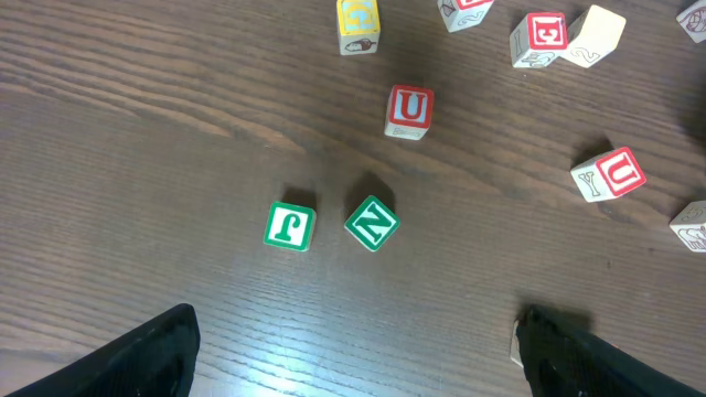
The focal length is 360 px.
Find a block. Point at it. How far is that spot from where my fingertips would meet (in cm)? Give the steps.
Where the fingertips would meet: pixel (351, 326), depth: about 9.5 cm
Block: pixel (609, 175), depth: about 26.0 cm
Forward = object depth - fingertip depth = 26.0 - 9.5 = 16.5 cm
Right of the fingertips: about 18.7 cm
Down from the fingertips: about -5.1 cm
Straight-line distance = sqrt(forward^2 + right^2 + down^2) = sqrt(16.5^2 + 18.7^2 + (-5.1)^2) = 25.5 cm
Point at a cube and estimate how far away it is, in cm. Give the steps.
Pixel: (537, 38)
Opposite edges: (510, 40), (567, 40)
Apparent size = 567 - 510 = 57 px
True size: about 4.2 cm
Distance from the camera = focal length * true size / apparent size = 360 * 4.2 / 57 = 26.5 cm
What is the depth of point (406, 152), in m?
0.288
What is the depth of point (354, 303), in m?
0.273
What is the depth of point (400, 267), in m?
0.277
